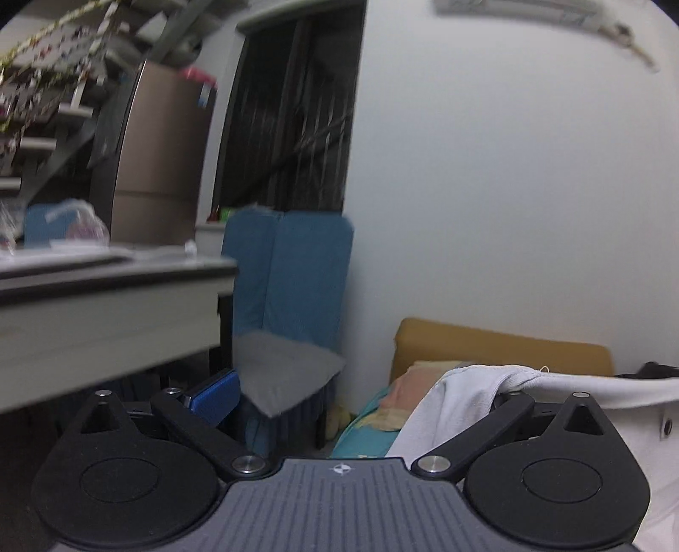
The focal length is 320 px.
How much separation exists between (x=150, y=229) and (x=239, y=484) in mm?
1738

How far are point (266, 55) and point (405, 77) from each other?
986mm

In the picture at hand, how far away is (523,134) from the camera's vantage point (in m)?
0.897

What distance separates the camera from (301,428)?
3.275 ft

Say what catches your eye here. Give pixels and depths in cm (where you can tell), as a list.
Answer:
- cluttered desk [106,297]: 42.1 cm
- mustard cushion [501,344]: 91.8 cm
- blue folded mat [297,272]: 113.4 cm
- white garment [467,395]

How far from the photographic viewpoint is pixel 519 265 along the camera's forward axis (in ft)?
3.150

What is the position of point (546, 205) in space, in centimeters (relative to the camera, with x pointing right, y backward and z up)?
(70.1, -89.4, 30.1)

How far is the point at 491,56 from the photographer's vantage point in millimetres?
893

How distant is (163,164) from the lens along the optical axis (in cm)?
142.6

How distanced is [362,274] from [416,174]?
439 mm

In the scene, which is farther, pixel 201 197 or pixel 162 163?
pixel 201 197

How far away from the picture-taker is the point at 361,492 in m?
0.052

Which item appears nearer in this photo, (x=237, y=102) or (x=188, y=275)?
(x=188, y=275)

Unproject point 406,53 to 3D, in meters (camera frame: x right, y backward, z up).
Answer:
(0.276, -1.052, 1.031)

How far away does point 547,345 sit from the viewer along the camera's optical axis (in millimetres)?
872

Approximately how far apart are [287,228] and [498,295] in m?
0.807

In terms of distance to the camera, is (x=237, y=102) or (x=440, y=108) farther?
(x=237, y=102)

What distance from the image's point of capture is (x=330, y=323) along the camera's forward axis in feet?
3.461
